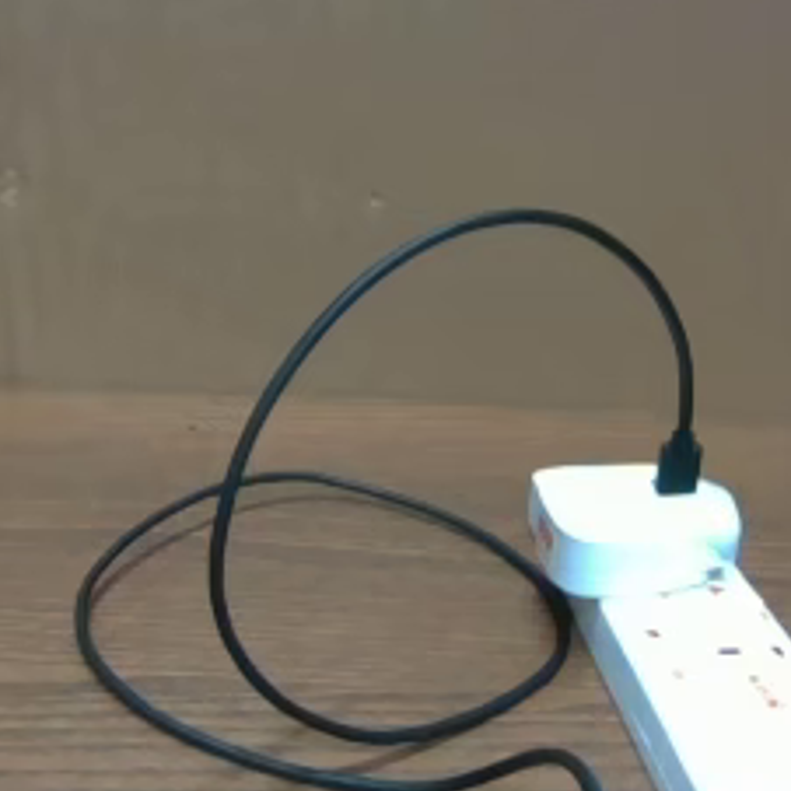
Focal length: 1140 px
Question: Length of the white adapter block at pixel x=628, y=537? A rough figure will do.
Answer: 7 cm

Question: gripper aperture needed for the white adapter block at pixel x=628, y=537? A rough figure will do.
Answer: 5 cm

